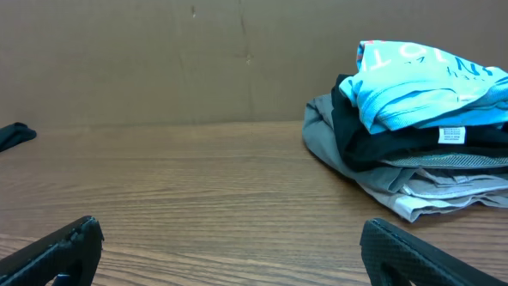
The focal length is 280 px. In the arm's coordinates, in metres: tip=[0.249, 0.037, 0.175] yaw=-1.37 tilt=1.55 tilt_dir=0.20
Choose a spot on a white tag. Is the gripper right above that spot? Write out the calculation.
White tag: at (451, 134)
Going straight down, the gripper lands: below the image
Gap right in the image ≈ 0.228 m
Gap up in the image ≈ 0.199 m
Image right, in the arm's axes = (cos(yaw), sin(yaw)) = (cos(-1.37), sin(-1.37)) = (0.199, -0.980)
Image up, in the arm's axes = (-sin(yaw), cos(yaw)) = (0.980, 0.199)
Move = gap right × image right + gap up × image up = 0.228 × (0.199, -0.980) + 0.199 × (0.980, 0.199) = (0.240, -0.184) m
Goal = tip + move = (0.249, 0.037) + (0.240, -0.184) = (0.489, -0.147) m
Distance to move = √(0.240² + (-0.184)²) = 0.302 m
Lined up (within 0.02 m)? 0.302 ≥ 0.02, so no
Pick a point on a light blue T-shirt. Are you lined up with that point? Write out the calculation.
Light blue T-shirt: at (417, 88)
Going straight down, the gripper lands: below the image
Gap right in the image ≈ 0.210 m
Gap up in the image ≈ 0.242 m
Image right, in the arm's axes = (cos(yaw), sin(yaw)) = (cos(-1.37), sin(-1.37)) = (0.199, -0.980)
Image up, in the arm's axes = (-sin(yaw), cos(yaw)) = (0.980, 0.199)
Move = gap right × image right + gap up × image up = 0.210 × (0.199, -0.980) + 0.242 × (0.980, 0.199) = (0.279, -0.158) m
Goal = tip + move = (0.249, 0.037) + (0.279, -0.158) = (0.528, -0.121) m
Distance to move = √(0.279² + (-0.158)²) = 0.321 m
Lined up (within 0.02 m)? 0.321 ≥ 0.02, so no
